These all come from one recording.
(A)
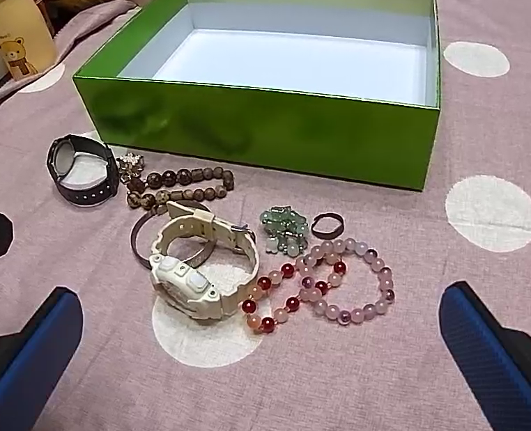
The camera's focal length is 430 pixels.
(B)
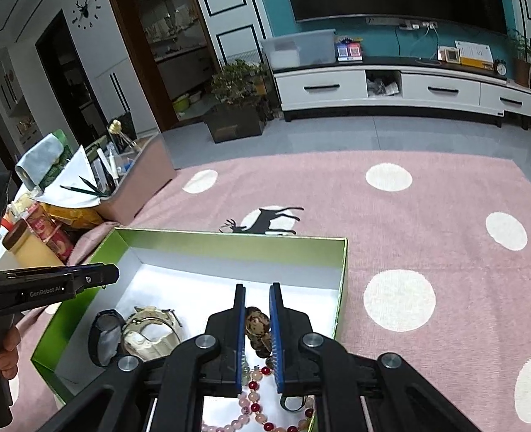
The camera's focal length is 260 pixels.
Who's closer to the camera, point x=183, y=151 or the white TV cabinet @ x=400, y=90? the white TV cabinet @ x=400, y=90
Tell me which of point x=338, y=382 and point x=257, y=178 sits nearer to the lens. point x=338, y=382
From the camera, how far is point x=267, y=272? about 24.3 centimetres
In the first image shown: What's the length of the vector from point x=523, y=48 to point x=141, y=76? about 41.7 centimetres
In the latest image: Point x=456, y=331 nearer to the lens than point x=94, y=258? yes
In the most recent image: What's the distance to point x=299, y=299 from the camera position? about 23.5 centimetres
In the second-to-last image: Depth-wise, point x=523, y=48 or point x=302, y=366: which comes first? point x=302, y=366
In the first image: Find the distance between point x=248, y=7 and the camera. about 42.8 centimetres
